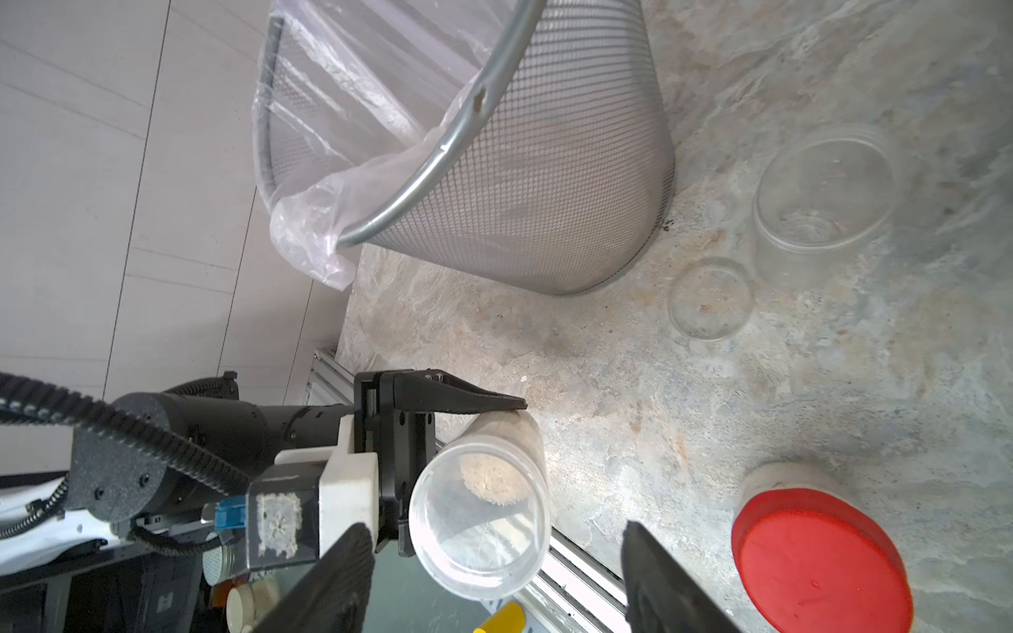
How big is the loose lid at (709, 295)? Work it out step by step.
Physical span ≈ 7.3 cm
Opposite edges: (706, 258), (714, 340)
Span in the image = √((714 - 706)² + (340 - 258)²) = 82 px
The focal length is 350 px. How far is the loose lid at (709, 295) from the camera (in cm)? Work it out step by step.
Depth = focal length × physical span / span in the image = 350 × 7.3 / 82 = 31.2 cm
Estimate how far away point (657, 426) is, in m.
0.348
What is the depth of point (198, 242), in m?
0.564
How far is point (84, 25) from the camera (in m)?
0.425
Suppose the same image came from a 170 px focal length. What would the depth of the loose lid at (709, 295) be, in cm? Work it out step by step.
Depth = focal length × physical span / span in the image = 170 × 7.3 / 82 = 15.1 cm
